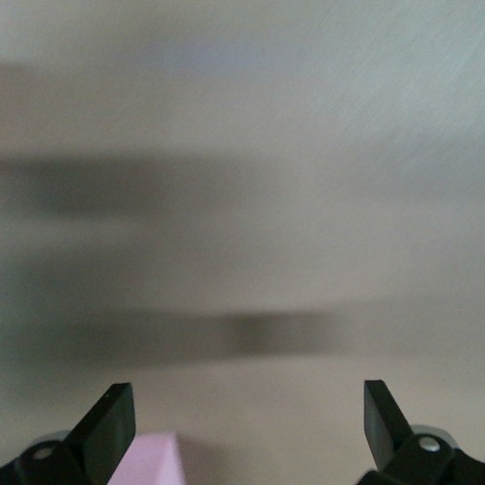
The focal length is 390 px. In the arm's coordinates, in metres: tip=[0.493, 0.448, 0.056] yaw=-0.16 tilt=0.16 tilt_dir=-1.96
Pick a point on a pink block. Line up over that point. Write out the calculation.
Pink block: at (151, 462)
Where the gripper would land: (260, 317)
Error right in the picture ≈ -0.071 m
Error up in the picture ≈ -0.098 m
Picture right, in the arm's axes = (cos(yaw), sin(yaw)) = (cos(-0.16), sin(-0.16)) = (0.987, -0.159)
Picture up, in the arm's axes = (-sin(yaw), cos(yaw)) = (0.159, 0.987)
Move = error right · picture right + error up · picture up = -0.071 · (0.987, -0.159) + (-0.098) · (0.159, 0.987) = (-0.086, -0.085) m
Target = tip + move = (0.493, 0.448) + (-0.086, -0.085) = (0.407, 0.363) m
Distance to move = √((-0.086)² + (-0.085)²) = 0.121 m
Lined up before moving (within 0.02 m)? 0.121 ≥ 0.02, so no
